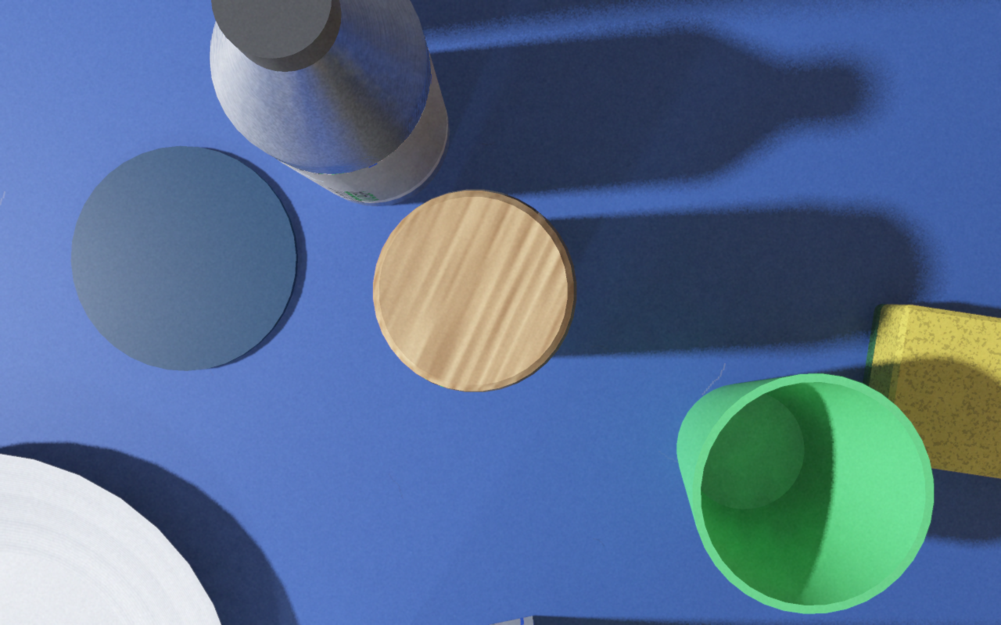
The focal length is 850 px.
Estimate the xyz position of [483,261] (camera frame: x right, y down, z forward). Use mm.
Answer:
(-5, -15, 244)

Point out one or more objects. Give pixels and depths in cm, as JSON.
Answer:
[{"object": "bottle", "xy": [334, 91], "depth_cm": 24.1}, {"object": "coaster", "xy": [184, 258], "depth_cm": 38.7}]

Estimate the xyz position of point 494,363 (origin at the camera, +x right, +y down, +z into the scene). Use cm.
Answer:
(-0.2, 1.5, 24.5)

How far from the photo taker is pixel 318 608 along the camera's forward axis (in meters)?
0.395

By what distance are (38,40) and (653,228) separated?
294 millimetres

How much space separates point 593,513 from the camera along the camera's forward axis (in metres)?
0.394

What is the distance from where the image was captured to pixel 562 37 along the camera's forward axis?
38.9 cm

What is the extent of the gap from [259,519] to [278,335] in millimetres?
86

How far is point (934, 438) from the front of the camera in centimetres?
36.3

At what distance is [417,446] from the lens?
39.3 centimetres

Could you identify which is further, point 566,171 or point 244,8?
point 566,171

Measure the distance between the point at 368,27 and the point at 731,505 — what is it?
267 millimetres

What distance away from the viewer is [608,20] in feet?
1.275

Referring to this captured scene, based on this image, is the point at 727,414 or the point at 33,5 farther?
the point at 33,5

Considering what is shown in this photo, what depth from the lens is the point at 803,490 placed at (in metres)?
0.380

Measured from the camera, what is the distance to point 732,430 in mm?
389

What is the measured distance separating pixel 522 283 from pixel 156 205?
220 millimetres
